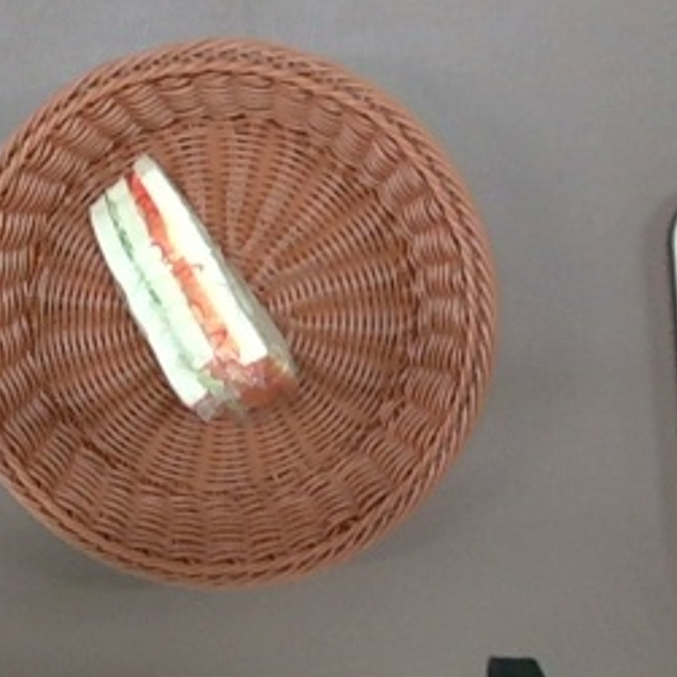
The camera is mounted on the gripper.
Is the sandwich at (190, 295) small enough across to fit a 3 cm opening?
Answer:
No.
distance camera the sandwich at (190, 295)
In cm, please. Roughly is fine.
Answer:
51 cm.
